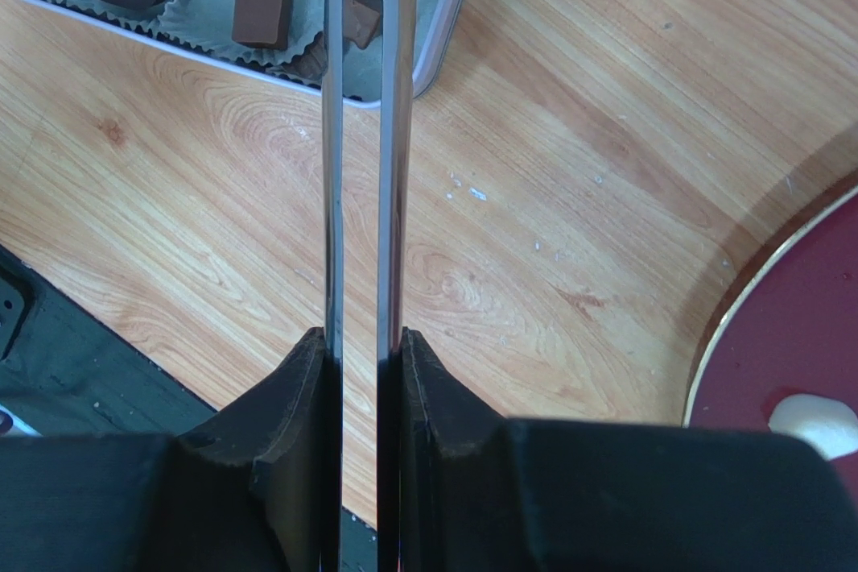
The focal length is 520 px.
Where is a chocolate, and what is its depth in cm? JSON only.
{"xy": [261, 21], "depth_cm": 21.7}
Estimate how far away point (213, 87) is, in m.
0.261
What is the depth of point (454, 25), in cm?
22.3
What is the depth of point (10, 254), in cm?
33.1
